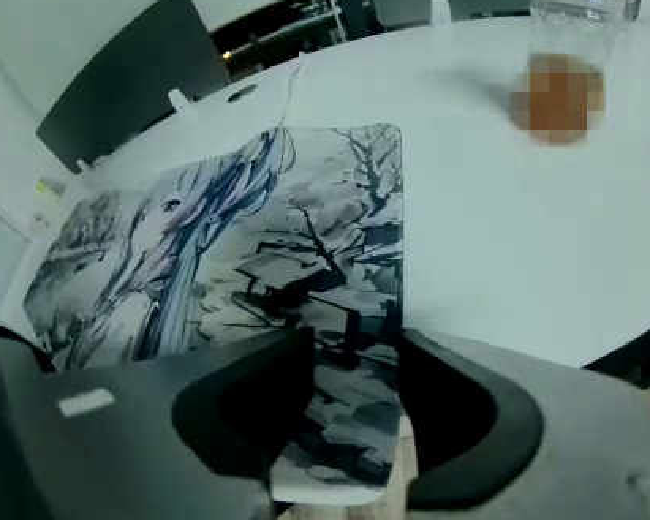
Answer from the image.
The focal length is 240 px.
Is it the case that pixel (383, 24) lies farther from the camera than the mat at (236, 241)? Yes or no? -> yes
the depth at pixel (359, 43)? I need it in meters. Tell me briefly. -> The distance between the lens and pixel (359, 43) is 0.348 meters.
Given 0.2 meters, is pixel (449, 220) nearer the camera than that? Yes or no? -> yes
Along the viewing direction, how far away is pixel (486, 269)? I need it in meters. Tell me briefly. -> The depth of pixel (486, 269) is 0.108 meters.
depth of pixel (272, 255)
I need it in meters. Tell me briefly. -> The distance between the lens and pixel (272, 255) is 0.146 meters.
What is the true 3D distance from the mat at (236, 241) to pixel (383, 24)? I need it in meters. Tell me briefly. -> Measured point to point, the mat at (236, 241) and pixel (383, 24) are 0.503 meters apart.
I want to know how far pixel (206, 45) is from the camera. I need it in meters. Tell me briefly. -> From where the picture was taken, pixel (206, 45) is about 0.364 meters away.
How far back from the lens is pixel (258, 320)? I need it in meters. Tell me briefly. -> The distance from the camera to pixel (258, 320) is 0.127 meters.
